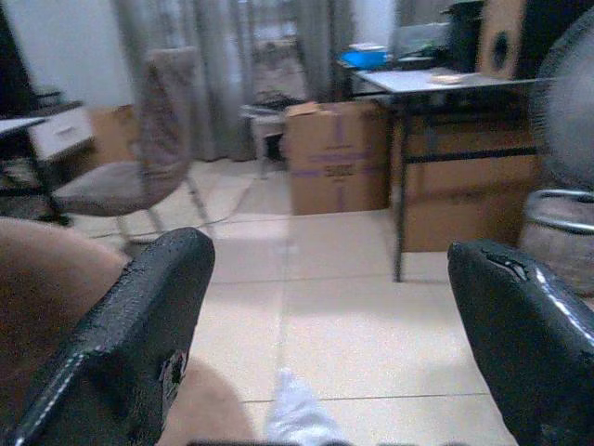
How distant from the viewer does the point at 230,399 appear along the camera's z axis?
0.626 m

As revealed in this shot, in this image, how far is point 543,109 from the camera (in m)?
0.916

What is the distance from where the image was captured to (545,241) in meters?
0.863

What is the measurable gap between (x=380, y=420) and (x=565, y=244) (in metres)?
0.594

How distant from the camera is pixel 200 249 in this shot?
0.299 feet

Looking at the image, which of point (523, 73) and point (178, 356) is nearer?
point (178, 356)

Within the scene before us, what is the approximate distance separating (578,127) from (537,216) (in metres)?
0.216

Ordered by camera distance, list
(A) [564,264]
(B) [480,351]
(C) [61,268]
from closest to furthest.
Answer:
1. (B) [480,351]
2. (C) [61,268]
3. (A) [564,264]

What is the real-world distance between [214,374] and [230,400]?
0.069m

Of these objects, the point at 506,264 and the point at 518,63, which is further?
the point at 518,63

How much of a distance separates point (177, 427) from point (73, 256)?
0.990 feet

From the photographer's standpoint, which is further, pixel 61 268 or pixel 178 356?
pixel 61 268

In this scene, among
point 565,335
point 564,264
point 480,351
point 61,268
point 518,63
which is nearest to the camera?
point 565,335

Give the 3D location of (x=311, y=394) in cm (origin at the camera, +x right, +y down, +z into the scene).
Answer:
(2.0, 28.3, 62.4)

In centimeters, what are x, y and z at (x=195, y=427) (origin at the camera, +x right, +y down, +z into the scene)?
(-15.3, 30.2, 55.6)

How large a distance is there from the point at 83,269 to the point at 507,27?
125.7cm

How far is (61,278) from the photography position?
562mm

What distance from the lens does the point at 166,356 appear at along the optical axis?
0.231 feet

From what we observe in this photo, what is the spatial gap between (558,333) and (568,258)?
945 mm

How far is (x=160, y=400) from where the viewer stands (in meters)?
0.070

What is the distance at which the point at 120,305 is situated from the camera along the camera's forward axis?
64 mm

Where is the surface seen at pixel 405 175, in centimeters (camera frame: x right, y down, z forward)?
(34.9, -15.7, 125.0)

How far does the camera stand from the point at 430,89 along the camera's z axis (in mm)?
1099
